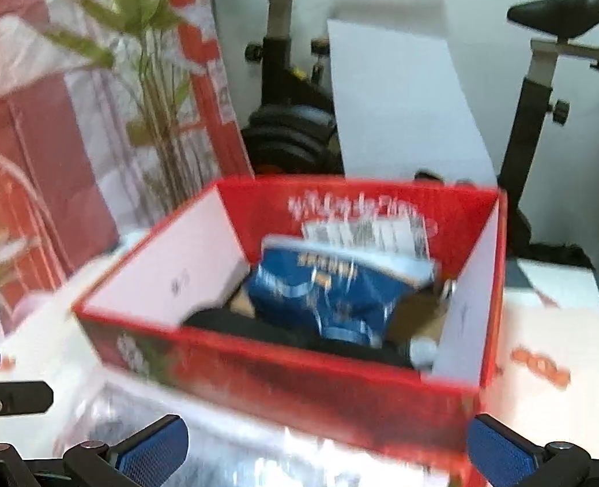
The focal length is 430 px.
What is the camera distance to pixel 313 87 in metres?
0.964

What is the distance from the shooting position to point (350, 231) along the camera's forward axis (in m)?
0.429

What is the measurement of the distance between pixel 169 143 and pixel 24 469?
0.796 metres

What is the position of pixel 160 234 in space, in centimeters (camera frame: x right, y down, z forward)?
(-13.3, -1.1, 40.1)

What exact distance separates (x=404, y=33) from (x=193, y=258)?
83.4 cm

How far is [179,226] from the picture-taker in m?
0.425

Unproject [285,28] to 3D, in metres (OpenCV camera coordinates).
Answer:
(-0.040, -0.504, 0.917)

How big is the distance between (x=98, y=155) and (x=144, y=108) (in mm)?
132

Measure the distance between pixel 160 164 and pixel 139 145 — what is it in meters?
0.065

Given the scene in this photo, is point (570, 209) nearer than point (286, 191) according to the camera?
No

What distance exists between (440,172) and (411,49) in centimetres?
33.6

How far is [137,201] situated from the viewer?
0.754 meters

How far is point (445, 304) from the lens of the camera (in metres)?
0.405

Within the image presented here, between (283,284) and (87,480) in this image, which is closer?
(87,480)

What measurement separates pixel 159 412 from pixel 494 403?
0.263 m

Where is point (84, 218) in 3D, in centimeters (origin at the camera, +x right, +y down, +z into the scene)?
(-35.7, -5.2, 65.7)

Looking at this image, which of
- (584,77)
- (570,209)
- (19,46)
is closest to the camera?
(19,46)

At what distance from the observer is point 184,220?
0.431m

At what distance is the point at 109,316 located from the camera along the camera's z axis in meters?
0.286

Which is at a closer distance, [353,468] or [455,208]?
[353,468]

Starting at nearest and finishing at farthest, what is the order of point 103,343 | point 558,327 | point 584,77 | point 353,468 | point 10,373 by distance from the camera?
1. point 353,468
2. point 103,343
3. point 558,327
4. point 10,373
5. point 584,77

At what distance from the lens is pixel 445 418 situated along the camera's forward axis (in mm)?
192

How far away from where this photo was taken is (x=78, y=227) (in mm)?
646
